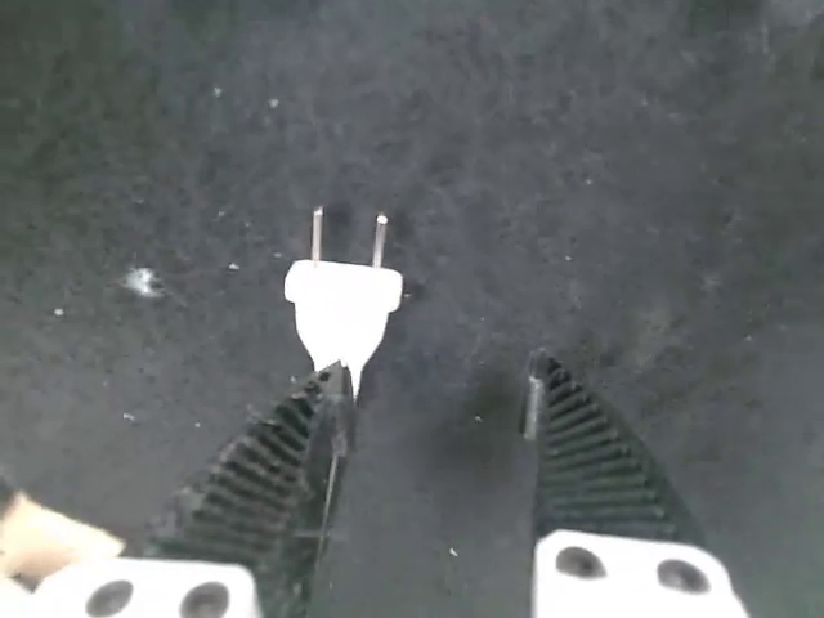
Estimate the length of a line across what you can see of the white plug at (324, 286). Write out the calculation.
Actual size ≈ 2.4 cm
Endpoints: (289, 271), (389, 315)
Apparent size = √((389 - 289)² + (315 - 271)²) = 109 px
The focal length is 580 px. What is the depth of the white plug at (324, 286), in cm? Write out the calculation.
Depth = focal length · actual size / apparent size = 580 · 2.4 / 109 = 12.8 cm
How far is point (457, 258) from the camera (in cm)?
13.0
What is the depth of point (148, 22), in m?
0.108
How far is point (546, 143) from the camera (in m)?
0.120
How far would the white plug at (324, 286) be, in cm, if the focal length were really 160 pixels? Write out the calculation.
Depth = focal length · actual size / apparent size = 160 · 2.4 / 109 = 3.5 cm
